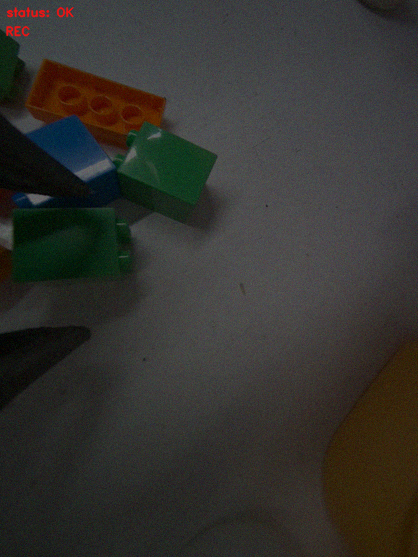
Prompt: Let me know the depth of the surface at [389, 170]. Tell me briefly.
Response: 7.3 inches, roughly.

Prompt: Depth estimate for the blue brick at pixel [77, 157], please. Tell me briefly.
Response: Estimated at 4.2 inches.

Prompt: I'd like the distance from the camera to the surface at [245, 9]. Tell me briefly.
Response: Approximately 6.6 inches.

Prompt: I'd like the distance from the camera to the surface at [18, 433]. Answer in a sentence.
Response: The depth is 4.7 inches.

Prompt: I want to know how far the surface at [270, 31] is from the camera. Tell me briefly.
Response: 6.7 inches, roughly.

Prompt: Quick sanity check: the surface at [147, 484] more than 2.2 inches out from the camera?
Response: yes

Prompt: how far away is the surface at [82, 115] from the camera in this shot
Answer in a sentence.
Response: The camera is 5.2 inches from the surface at [82, 115].

